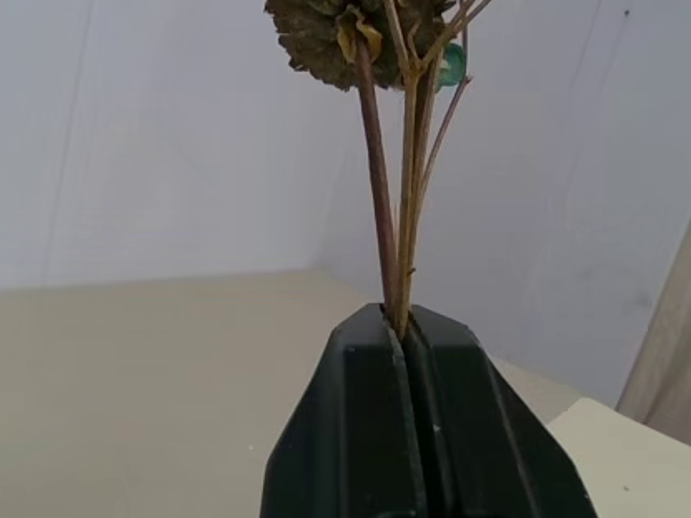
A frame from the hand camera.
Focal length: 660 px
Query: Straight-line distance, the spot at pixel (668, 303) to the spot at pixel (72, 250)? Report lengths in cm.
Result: ~88.9 centimetres.
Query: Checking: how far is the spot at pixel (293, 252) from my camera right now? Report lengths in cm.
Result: ~87.3 centimetres.
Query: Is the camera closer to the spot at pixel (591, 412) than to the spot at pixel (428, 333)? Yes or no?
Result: No.
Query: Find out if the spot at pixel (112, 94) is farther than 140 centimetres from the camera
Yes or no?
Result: No.
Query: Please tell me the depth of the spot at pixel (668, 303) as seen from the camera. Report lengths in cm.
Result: ~104.7 centimetres.
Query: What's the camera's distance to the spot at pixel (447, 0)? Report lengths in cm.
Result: ~10.4 centimetres.
